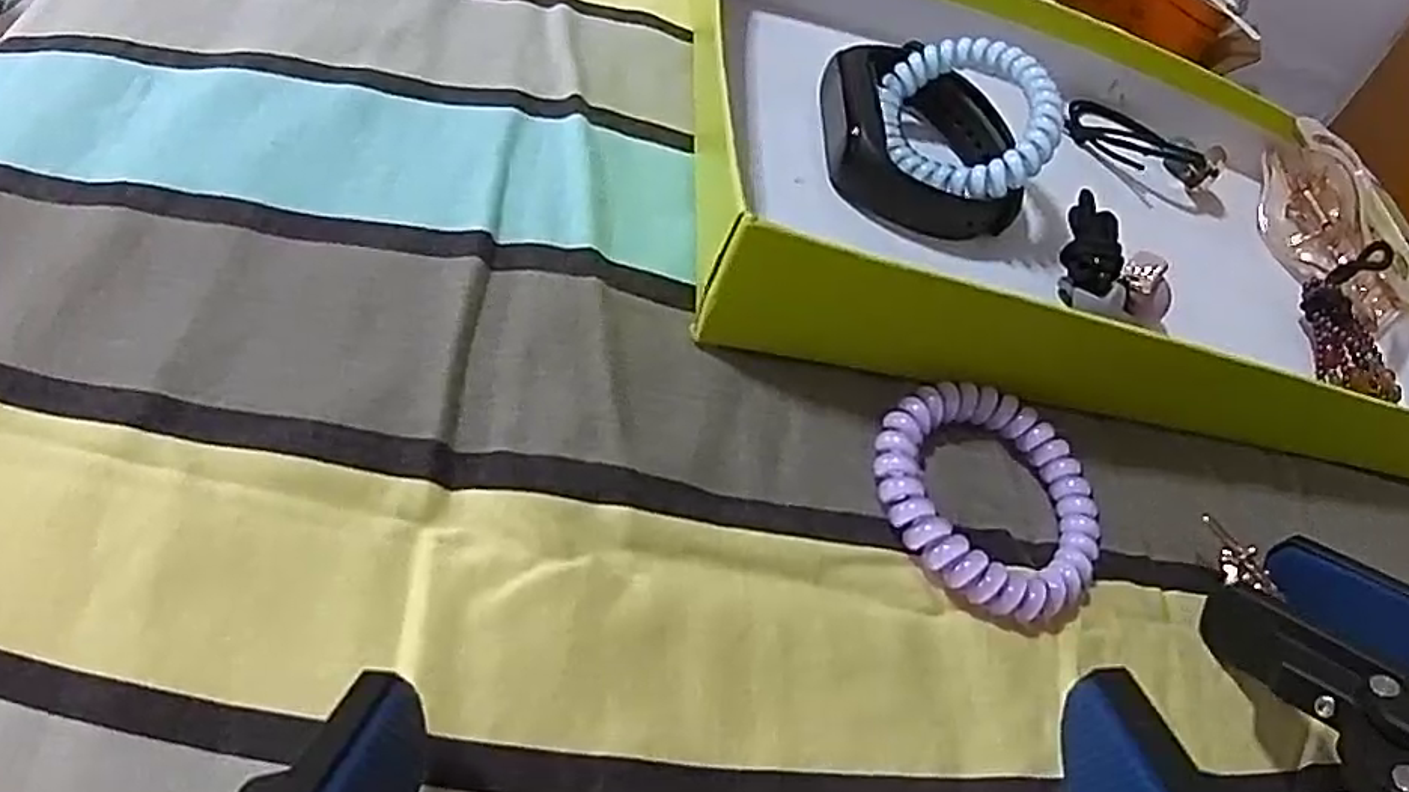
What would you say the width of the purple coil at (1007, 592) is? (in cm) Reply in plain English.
Side to side, the width of the purple coil at (1007, 592) is about 5.4 centimeters.
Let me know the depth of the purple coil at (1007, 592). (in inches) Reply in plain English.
The distance between the lens and the purple coil at (1007, 592) is 6.7 inches.
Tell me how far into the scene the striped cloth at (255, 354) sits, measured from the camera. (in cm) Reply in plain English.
In this image, the depth of the striped cloth at (255, 354) is roughly 15.4 centimeters.
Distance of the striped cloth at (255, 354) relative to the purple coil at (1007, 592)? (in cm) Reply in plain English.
A string stretched from the purple coil at (1007, 592) to the striped cloth at (255, 354) would measure 14.9 centimeters.
